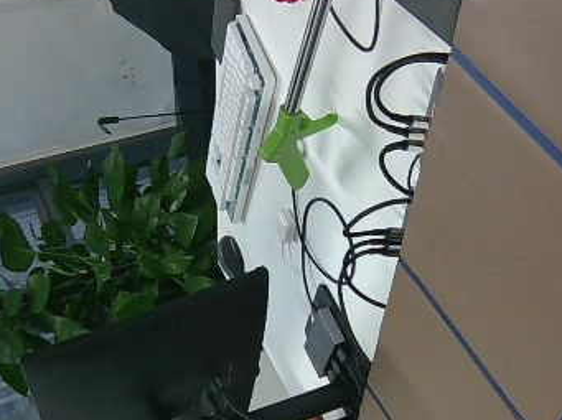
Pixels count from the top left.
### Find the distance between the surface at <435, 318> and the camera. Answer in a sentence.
The distance between the lens and the surface at <435, 318> is 733 mm.

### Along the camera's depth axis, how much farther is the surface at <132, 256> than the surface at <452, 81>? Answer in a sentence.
How much farther the surface at <132, 256> is than the surface at <452, 81> from the camera: 2390 mm.

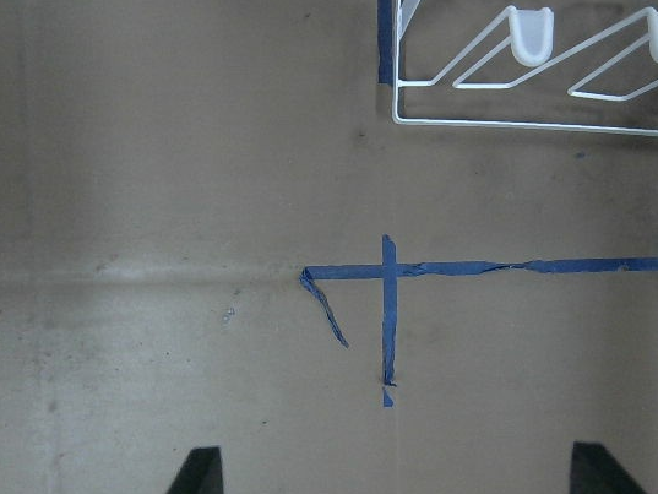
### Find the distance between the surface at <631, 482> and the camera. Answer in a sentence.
The distance between the lens and the surface at <631, 482> is 120 mm.

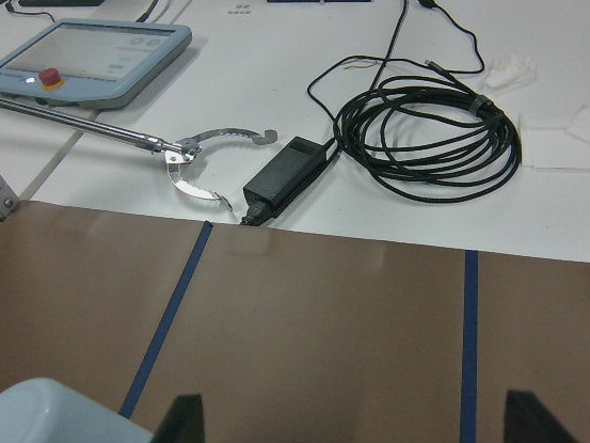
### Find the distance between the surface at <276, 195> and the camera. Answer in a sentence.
The distance between the lens and the surface at <276, 195> is 556 mm.

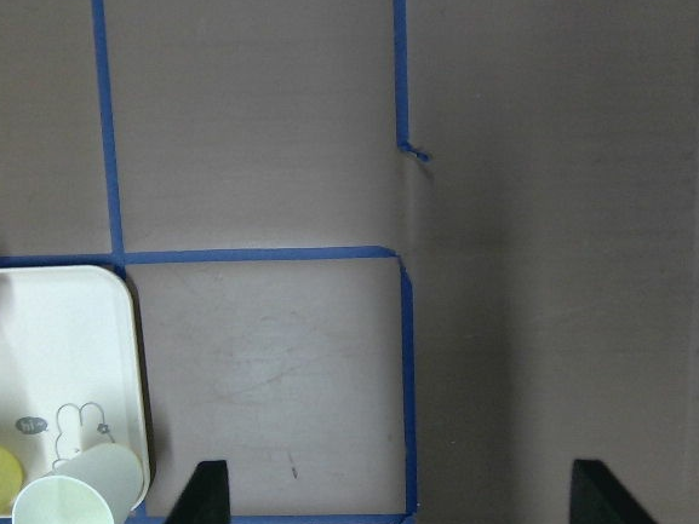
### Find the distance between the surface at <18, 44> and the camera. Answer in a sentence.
The distance between the lens and the surface at <18, 44> is 459 mm.

